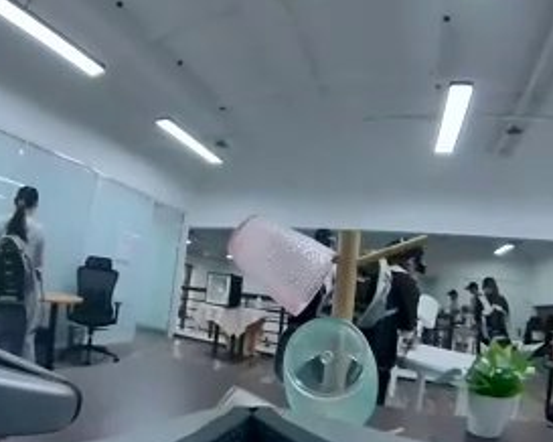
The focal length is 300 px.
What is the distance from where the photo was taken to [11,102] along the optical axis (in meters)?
2.658

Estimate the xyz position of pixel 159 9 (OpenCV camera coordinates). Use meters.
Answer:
(-1.190, -2.253, 2.797)

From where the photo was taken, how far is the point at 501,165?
4238 mm

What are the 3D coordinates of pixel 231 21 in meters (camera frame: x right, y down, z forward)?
(-0.447, -2.137, 2.989)

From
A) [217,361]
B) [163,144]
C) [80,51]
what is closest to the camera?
[80,51]

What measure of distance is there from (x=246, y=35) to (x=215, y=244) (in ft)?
12.139

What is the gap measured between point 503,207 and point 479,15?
2.938 m

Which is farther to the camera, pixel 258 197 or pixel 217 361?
pixel 258 197

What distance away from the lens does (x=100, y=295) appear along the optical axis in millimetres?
3231

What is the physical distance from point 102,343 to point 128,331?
52.6cm

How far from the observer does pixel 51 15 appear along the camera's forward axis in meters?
2.501

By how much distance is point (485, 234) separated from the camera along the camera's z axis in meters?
4.208

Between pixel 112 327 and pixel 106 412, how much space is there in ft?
13.794

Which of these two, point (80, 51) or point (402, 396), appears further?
point (402, 396)

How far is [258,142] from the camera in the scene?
17.648ft

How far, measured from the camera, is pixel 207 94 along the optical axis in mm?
4252

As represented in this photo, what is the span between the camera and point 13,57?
257.8cm
